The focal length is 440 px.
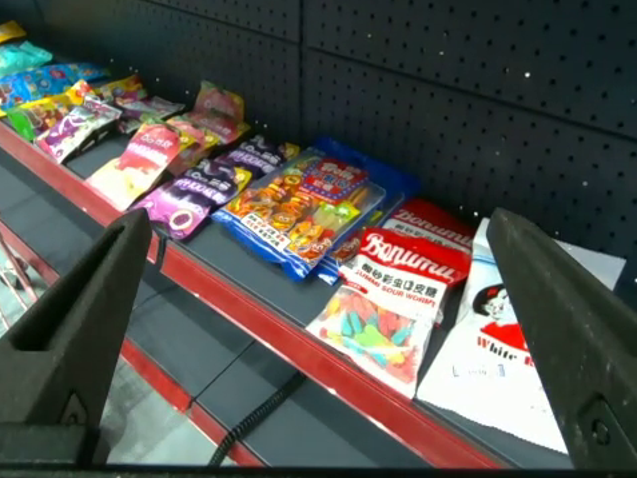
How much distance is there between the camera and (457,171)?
60.6 centimetres

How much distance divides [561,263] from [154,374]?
927mm

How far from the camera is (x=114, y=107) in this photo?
763mm

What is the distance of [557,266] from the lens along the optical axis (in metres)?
0.105

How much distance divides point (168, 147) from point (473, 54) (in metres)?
0.442

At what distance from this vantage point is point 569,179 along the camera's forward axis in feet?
1.736

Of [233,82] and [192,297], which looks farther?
[192,297]

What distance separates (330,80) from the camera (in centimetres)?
64.2

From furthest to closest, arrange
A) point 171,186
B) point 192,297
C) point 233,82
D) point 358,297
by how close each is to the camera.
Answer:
point 192,297
point 233,82
point 171,186
point 358,297

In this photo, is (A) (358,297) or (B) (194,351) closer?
(A) (358,297)

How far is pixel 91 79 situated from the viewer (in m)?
0.922

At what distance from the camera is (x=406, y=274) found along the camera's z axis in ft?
1.607

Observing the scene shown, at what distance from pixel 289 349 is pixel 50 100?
2.312 ft

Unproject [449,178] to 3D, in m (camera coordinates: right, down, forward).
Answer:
(0.179, -0.083, 0.618)

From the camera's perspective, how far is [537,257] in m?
0.107

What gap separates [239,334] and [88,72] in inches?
26.11

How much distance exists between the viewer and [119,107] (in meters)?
0.827

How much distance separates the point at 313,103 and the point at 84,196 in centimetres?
38.7

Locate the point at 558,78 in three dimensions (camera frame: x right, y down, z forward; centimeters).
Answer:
(24.8, -16.7, 47.5)

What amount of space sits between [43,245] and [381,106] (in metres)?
0.995

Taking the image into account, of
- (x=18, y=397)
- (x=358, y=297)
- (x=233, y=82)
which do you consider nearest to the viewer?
(x=18, y=397)

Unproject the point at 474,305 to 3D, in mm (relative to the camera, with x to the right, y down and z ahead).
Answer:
(160, 68, 466)
